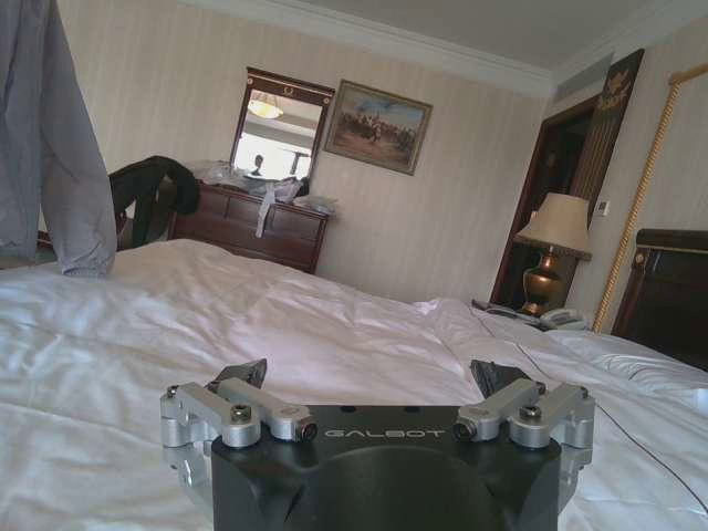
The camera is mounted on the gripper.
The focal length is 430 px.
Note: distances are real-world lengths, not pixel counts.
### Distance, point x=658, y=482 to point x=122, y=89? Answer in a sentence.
They're about 429 centimetres apart.

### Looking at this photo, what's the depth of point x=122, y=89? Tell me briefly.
366 centimetres, roughly.

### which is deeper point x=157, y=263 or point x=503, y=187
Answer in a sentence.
It's point x=503, y=187.

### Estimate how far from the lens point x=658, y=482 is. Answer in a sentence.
It's roughly 57 centimetres from the lens.

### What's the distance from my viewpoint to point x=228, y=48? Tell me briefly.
Around 364 centimetres.

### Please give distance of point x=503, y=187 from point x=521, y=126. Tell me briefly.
About 54 centimetres apart.

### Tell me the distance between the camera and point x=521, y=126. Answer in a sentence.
It's about 376 centimetres away.

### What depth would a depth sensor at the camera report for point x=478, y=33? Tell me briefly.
Looks like 336 centimetres.

